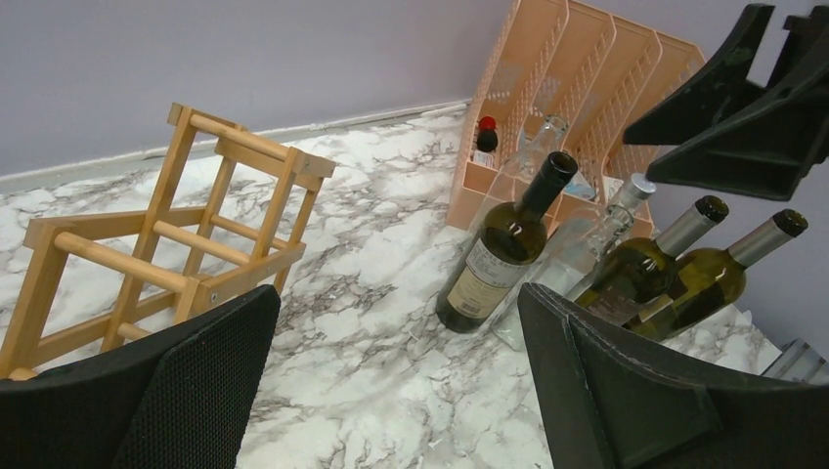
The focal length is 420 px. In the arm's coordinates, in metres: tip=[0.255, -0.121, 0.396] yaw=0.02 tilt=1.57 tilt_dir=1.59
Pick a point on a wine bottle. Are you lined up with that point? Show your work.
Wine bottle: at (629, 278)
Spot straight below the gripper: below the image
Gap right in the image ≈ 0.308 m
Gap up in the image ≈ 0.190 m
Image right, in the arm's axes = (cos(yaw), sin(yaw)) = (cos(0.02), sin(0.02)) = (1.000, 0.020)
Image up, in the arm's axes = (-sin(yaw), cos(yaw)) = (-0.020, 1.000)
Move = gap right · image right + gap up · image up = 0.308 · (1.000, 0.020) + 0.190 · (-0.020, 1.000) = (0.304, 0.196) m
Target = tip + move = (0.255, -0.121) + (0.304, 0.196) = (0.559, 0.075) m
Distance to move = √(0.304² + 0.196²) = 0.362 m
Lined up (within 0.02 m)? 0.362 ≥ 0.02, so no
